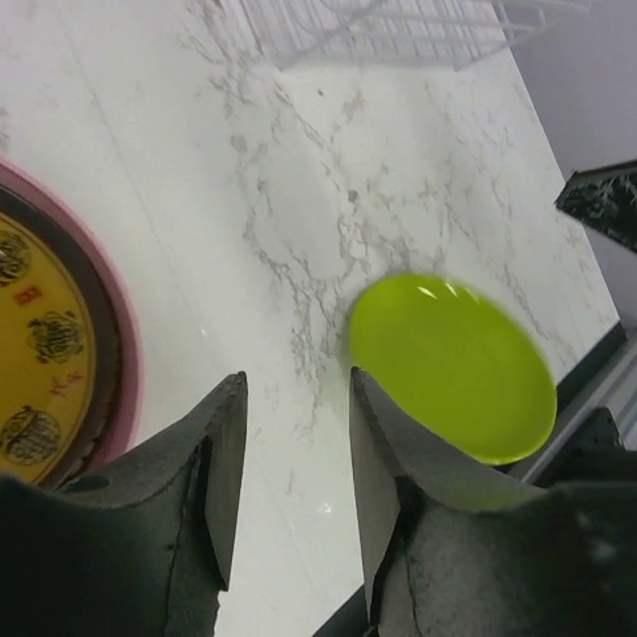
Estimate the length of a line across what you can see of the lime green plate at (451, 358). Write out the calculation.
Actual span: about 16.6 cm
Edge pixels: (364, 292), (549, 434)
Span in the image = sqrt((549 - 364)^2 + (434 - 292)^2) = 233 px
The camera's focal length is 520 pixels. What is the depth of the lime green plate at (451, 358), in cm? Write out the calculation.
Depth = focal length * actual span / span in the image = 520 * 16.6 / 233 = 37.0 cm
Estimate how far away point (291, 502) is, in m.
0.295
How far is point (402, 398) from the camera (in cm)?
35.1
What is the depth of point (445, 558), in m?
0.053
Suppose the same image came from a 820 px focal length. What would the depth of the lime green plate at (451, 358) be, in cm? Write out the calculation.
Depth = focal length * actual span / span in the image = 820 * 16.6 / 233 = 58.4 cm
